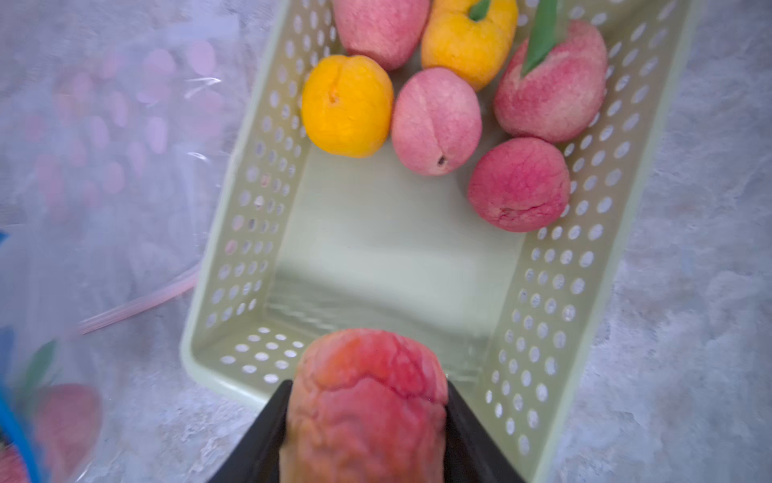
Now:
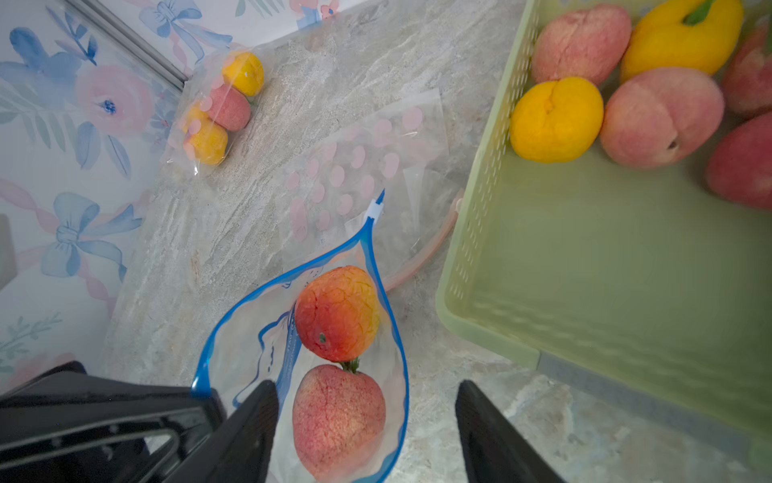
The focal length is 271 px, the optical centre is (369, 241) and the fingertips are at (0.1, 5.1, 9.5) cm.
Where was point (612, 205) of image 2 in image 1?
[397, 209]
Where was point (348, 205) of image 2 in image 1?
[119, 178]
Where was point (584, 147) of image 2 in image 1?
[373, 147]
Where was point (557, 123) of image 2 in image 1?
[338, 120]
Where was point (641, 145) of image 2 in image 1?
[414, 158]
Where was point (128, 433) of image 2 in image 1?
out of view
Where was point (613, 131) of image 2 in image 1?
[395, 135]
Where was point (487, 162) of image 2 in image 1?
[259, 163]
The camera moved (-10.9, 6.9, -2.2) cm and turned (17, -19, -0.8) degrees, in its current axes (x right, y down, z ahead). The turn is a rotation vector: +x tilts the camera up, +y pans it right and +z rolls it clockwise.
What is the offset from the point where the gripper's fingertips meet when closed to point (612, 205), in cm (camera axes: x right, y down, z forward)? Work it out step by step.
Same point in image 1: (397, 209)
Lens distortion: small
Corrected for the turn = (397, 209) rotated by (-17, 19, 0.8) degrees = (496, 293)
Parallax in x = 496 - 612 = -116 px
Pixels from centre = 496 - 369 = 127 px
Depth = (focal length * move right - pixels from centre * move ahead) / parallax = (271 * (-10.9) - 127 * (-2.2)) / (-116) = (-2953.9 - (-279.4)) / (-116) = -2674.5 / (-116) = 23.1 cm
Right of the camera ≈ 20.9 cm
Down from the camera ≈ -2.9 cm
From the fingertips = (right, down, depth) - fingertips = (20.9, -2.9, 23.1) - (0.1, 5.1, 9.5) = (20.8, -8.0, 13.6) cm
Would the fingertips close on that exact spot? no
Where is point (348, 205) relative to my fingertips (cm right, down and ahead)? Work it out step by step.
Same point in image 1: (119, 178)
Lens distortion: small
Corrected for the turn = (119, 178) rotated by (-17, 19, 0.8) degrees = (254, 262)
Parallax in x = 254 - 348 = -94 px
Pixels from centre = 254 - 369 = -115 px
Depth = (focal length * move right - pixels from centre * move ahead) / parallax = (271 * (-10.9) - (-115) * (-2.2)) / (-94) = (-2953.9 - 253) / (-94) = -3206.9 / (-94) = 34.1 cm
Right of the camera ≈ -2.6 cm
Down from the camera ≈ -4.2 cm
From the fingertips = (right, down, depth) - fingertips = (-2.6, -4.2, 34.1) - (0.1, 5.1, 9.5) = (-2.7, -9.3, 24.6) cm
Would the fingertips close on that exact spot? no
